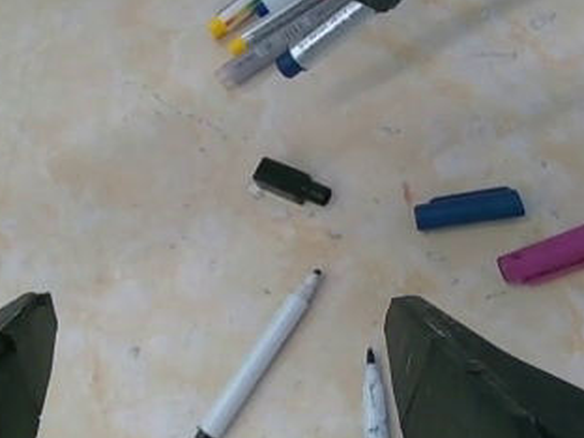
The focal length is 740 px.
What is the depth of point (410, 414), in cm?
13.1
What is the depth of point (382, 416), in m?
0.277
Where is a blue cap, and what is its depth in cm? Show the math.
Pixel: (485, 204)
Endpoints: (416, 215), (520, 201)
Apparent size = sqrt((520 - 416)**2 + (215 - 201)**2) = 105 px
Physical size ~ 4.0 cm
Depth = focal length * physical size / apparent size = 740 * 4.0 / 105 = 28.2 cm
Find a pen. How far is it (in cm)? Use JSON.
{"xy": [272, 339], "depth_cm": 30.1}
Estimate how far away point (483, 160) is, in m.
0.307
